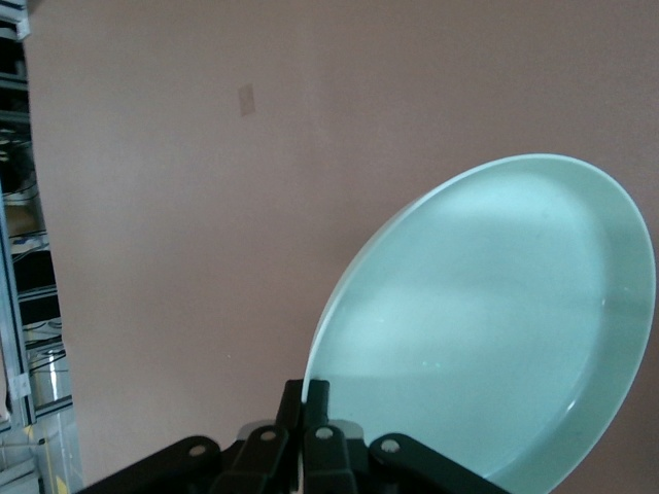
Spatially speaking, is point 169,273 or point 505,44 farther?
point 169,273

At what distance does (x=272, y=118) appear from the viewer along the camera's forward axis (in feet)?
1.294

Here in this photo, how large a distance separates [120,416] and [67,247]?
13.95 inches

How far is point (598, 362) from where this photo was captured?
188 mm

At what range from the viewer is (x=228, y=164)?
44.7 cm

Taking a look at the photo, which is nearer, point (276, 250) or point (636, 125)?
point (636, 125)

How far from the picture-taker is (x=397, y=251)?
145 mm

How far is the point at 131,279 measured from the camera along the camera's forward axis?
64.5 centimetres

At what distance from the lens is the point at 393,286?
0.494 ft

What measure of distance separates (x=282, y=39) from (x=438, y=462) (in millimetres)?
377

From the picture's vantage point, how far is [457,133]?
0.930ft

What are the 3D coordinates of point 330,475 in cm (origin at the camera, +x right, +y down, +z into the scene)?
(-0.1, 5.1, 9.1)

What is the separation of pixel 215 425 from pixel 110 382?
0.351 m

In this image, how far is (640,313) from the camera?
0.586 feet

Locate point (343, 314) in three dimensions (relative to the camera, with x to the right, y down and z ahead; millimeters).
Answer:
(4, 23, 148)

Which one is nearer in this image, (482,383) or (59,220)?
(482,383)

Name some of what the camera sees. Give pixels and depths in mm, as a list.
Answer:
- green plate (494, 329): 173 mm

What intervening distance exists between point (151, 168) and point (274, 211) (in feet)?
0.814
